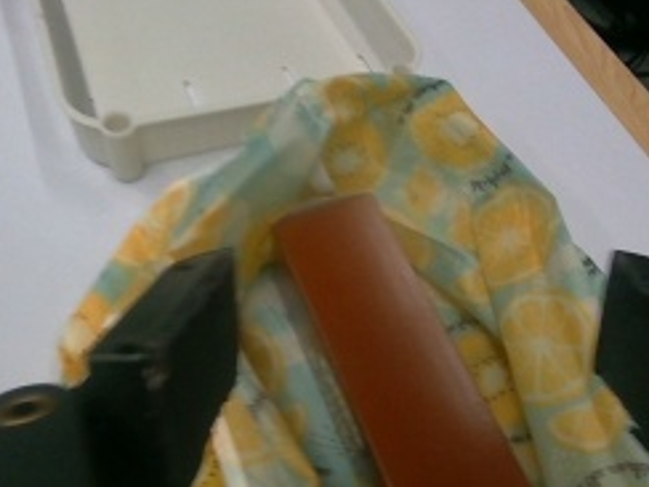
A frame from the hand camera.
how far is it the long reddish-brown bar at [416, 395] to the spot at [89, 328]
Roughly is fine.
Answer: approx 14 cm
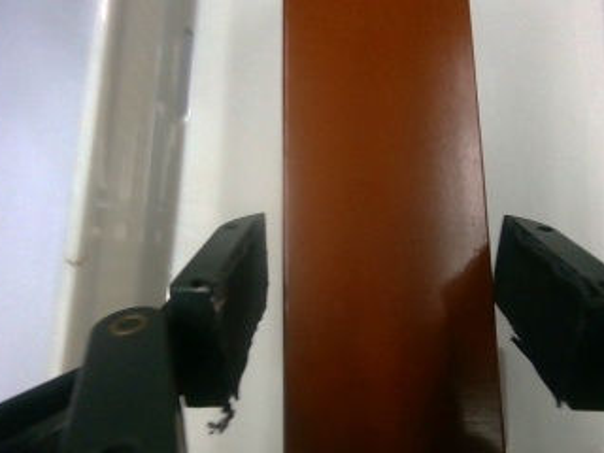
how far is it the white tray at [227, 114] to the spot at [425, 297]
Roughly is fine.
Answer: approx 10 cm
